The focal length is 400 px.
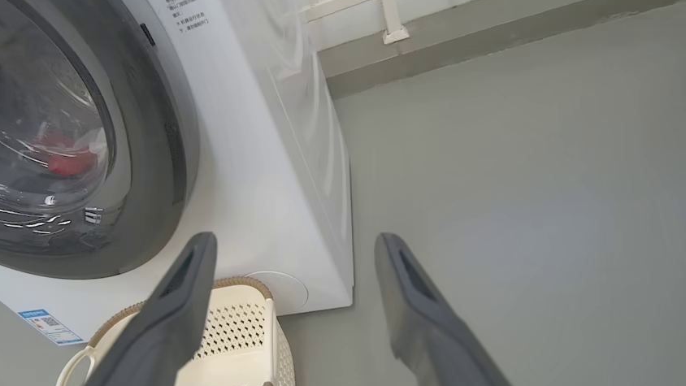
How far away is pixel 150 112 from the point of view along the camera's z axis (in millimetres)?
333

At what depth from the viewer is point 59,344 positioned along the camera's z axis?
0.675m

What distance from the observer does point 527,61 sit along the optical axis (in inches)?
39.50

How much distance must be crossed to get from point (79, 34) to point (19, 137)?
0.320 metres

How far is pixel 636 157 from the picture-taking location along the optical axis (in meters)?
0.691

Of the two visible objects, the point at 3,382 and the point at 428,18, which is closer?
the point at 3,382

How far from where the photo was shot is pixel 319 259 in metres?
0.518

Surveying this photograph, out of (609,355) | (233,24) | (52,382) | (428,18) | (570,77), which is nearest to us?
(233,24)

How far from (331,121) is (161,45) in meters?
0.413

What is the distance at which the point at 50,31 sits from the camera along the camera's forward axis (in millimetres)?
305

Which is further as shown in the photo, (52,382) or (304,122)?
(52,382)

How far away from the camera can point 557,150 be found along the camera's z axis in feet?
2.473

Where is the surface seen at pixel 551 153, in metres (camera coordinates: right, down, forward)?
(0.361, -0.068, 0.751)

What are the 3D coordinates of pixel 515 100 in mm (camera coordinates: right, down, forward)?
(365, -198, 903)

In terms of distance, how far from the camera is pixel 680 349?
46.2 centimetres

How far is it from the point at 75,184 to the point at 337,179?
390 mm

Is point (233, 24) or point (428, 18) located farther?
point (428, 18)

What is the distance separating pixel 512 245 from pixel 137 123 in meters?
0.536

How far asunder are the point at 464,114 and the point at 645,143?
1.044ft

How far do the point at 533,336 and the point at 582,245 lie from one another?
161 millimetres

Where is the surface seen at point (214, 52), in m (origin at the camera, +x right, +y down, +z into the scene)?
(-0.115, -0.126, 0.341)

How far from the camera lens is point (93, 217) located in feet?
1.405

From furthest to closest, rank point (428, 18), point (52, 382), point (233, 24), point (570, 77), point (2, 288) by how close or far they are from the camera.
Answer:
point (428, 18) → point (570, 77) → point (52, 382) → point (2, 288) → point (233, 24)
